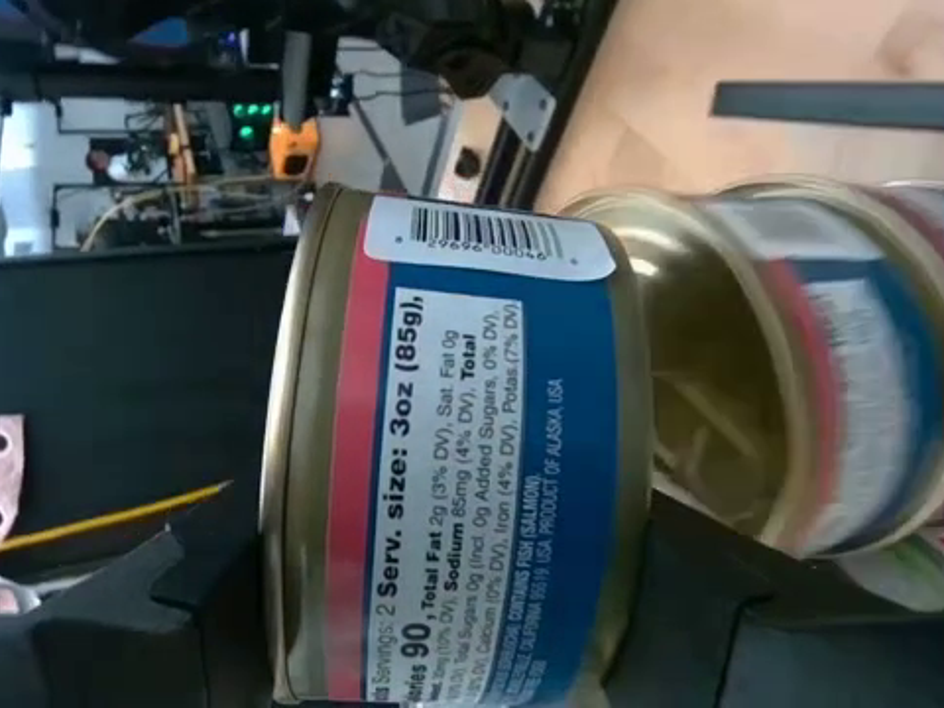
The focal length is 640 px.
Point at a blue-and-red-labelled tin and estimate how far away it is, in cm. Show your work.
Position in the image: (457, 482)
Opposite edges: (267, 442), (648, 463)
Size in the image = √((648 - 267)² + (463 - 442)²) = 382 px
Actual size ≈ 4.5 cm
Depth = focal length · actual size / size in the image = 640 · 4.5 / 382 = 7.5 cm
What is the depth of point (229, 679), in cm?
6.0
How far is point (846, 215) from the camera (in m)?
0.125
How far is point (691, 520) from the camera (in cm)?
7.3
